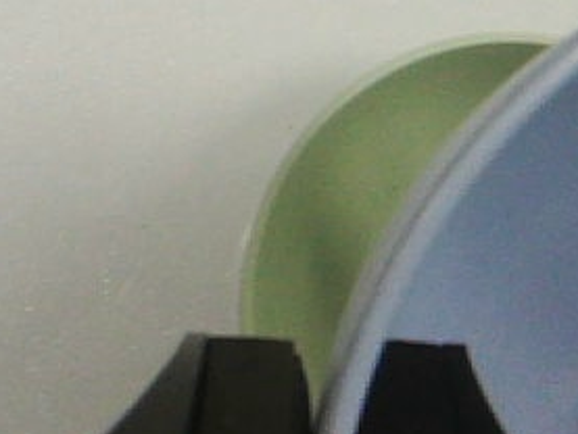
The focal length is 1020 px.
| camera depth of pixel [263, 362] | 11 cm. |
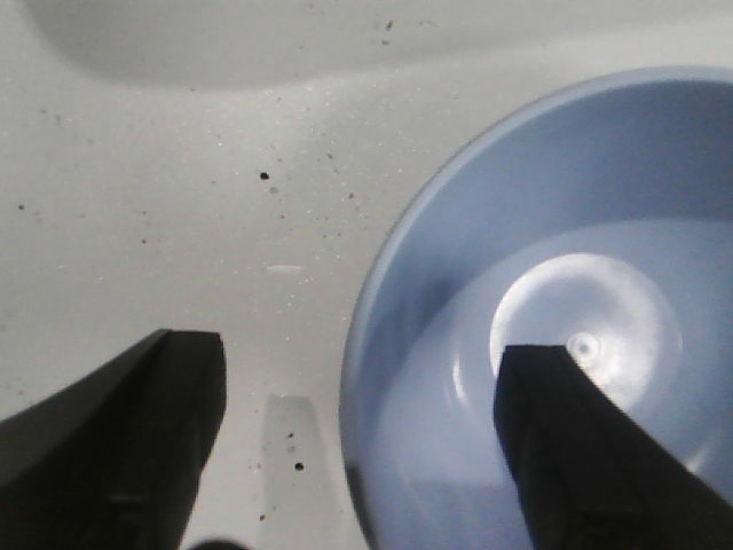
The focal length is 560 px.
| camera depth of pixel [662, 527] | 7 cm. |
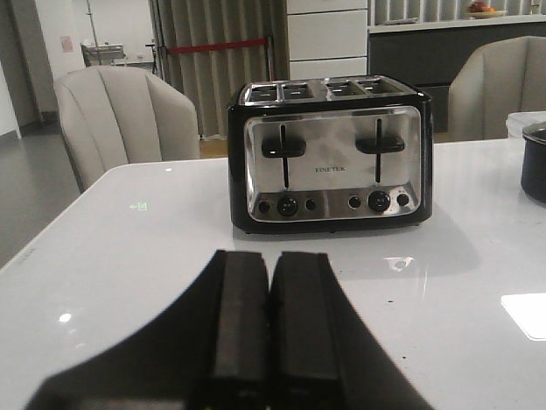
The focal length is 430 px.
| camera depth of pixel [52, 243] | 59 cm. |
